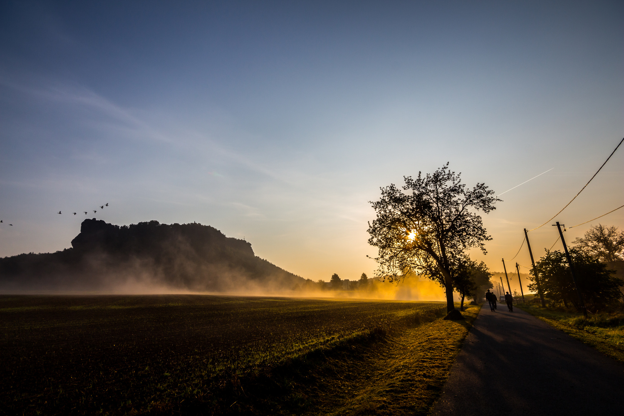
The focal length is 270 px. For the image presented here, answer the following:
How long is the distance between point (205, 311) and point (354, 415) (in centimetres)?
4051

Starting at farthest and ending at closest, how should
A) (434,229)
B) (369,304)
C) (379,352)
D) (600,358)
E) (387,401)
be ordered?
1. (369,304)
2. (434,229)
3. (379,352)
4. (600,358)
5. (387,401)

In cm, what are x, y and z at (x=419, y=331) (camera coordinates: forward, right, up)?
(1994, 803, -917)

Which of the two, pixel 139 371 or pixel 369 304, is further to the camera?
pixel 369 304

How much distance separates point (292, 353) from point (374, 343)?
5067 mm

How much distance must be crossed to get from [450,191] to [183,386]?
27.8 m

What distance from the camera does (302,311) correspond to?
40000 millimetres

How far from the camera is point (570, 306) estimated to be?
30.9 m

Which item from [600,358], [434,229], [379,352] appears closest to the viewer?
[600,358]

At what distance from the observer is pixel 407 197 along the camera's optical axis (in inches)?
1146

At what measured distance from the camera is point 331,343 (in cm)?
1370

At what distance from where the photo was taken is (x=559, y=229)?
26.0 metres

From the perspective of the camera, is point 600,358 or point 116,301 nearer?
point 600,358

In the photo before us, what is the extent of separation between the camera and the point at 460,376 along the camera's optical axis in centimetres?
871

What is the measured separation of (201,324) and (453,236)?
27.6 meters

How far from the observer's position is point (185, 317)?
33.8m

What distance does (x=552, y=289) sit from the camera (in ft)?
109

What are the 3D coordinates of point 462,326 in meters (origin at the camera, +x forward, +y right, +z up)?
(19.47, 10.98, -8.62)

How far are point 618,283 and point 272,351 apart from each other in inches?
1406

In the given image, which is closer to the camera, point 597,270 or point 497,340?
point 497,340

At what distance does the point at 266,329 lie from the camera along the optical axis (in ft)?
75.7

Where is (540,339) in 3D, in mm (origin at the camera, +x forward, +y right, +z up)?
(13695, 11707, -6756)

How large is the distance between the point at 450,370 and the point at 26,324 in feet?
136
